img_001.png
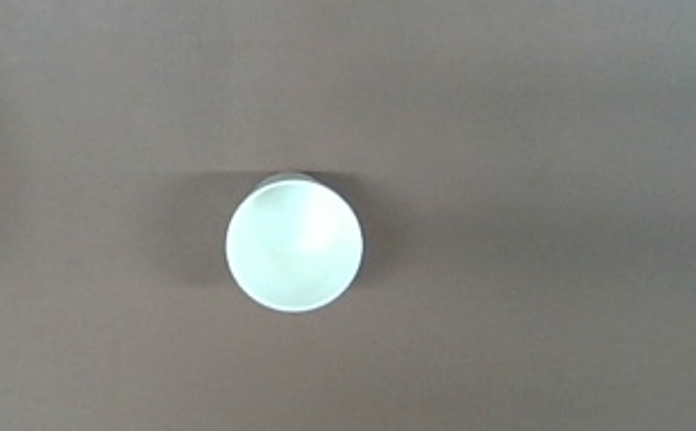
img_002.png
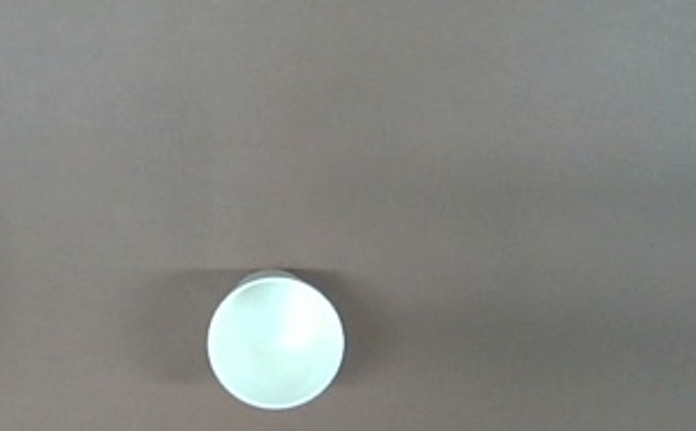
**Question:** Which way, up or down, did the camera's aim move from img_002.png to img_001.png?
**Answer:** Down.

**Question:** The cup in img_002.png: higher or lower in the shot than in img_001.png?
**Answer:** Lower.

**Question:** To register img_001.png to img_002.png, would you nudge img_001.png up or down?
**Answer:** Down.

